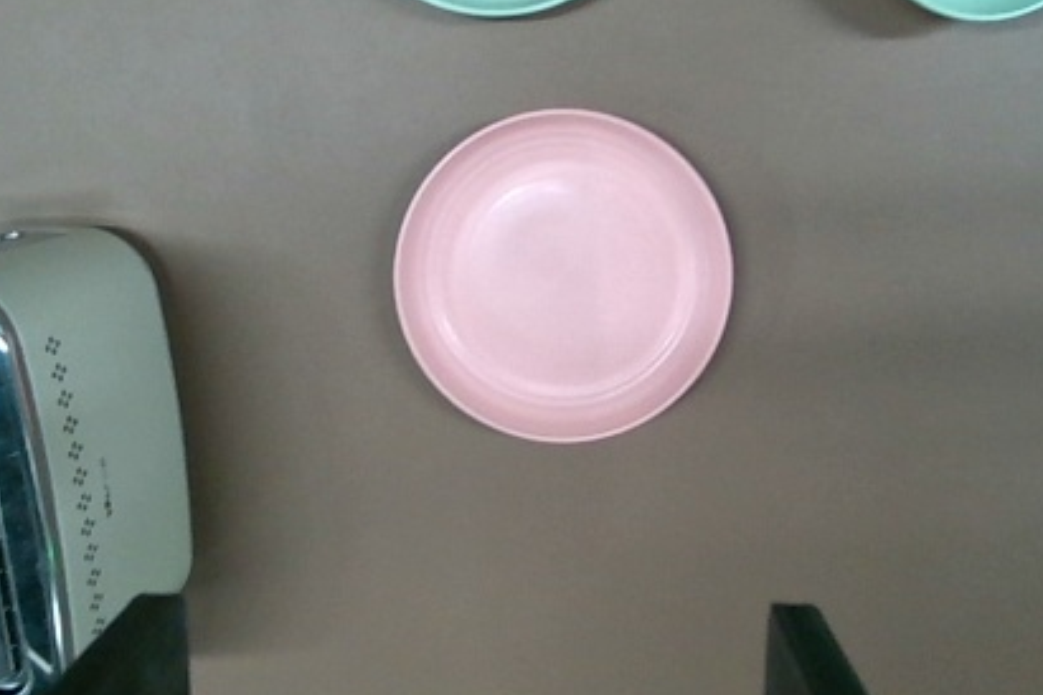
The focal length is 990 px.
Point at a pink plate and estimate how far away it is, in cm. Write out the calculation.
Pixel: (564, 280)
Endpoints: (394, 275), (732, 275)
Span in pixels = 732 − 394 = 338 px
Real span ≈ 20.2 cm
Depth = focal length × real span / span in pixels = 990 × 20.2 / 338 = 59.2 cm
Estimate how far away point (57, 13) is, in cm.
58.5
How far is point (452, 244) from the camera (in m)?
0.600
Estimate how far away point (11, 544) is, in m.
0.452
